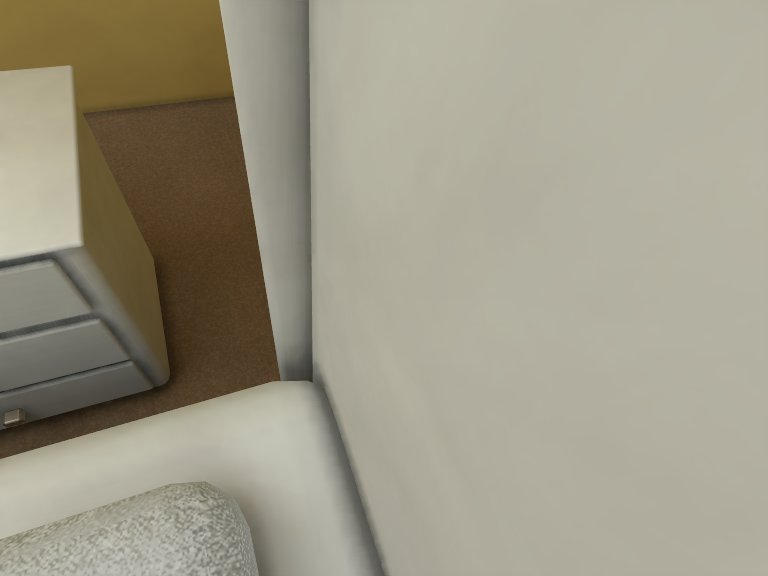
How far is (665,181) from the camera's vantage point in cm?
10.7

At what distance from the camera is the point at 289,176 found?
1.671 feet

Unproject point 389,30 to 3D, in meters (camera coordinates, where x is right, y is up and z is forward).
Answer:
(0.003, 0.123, 0.227)

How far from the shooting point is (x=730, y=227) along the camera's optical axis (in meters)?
0.095

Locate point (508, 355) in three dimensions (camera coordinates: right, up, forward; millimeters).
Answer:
(50, -27, 191)

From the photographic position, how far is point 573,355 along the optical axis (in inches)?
5.99

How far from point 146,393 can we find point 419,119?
132.6 cm

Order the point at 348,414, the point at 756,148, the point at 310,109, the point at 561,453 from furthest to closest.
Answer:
1. the point at 348,414
2. the point at 310,109
3. the point at 561,453
4. the point at 756,148

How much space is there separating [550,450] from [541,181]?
0.100 meters

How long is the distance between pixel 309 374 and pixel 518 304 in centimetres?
85.6

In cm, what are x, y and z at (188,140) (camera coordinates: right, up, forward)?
(-76.1, 57.4, 184.2)

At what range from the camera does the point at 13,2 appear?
4.887ft

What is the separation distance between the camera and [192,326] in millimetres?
1425

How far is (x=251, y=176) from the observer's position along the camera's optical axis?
0.499 metres

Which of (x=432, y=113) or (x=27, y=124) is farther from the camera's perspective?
(x=27, y=124)

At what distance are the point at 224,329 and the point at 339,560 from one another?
0.937 meters

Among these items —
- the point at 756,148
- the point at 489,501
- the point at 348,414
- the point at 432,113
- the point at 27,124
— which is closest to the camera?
the point at 756,148

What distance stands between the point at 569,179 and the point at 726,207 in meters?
0.046

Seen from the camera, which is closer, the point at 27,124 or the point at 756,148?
the point at 756,148

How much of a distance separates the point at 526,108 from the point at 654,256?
2.41 inches

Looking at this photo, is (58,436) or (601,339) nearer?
(601,339)

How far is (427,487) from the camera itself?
0.349 meters

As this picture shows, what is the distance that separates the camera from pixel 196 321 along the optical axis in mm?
1436
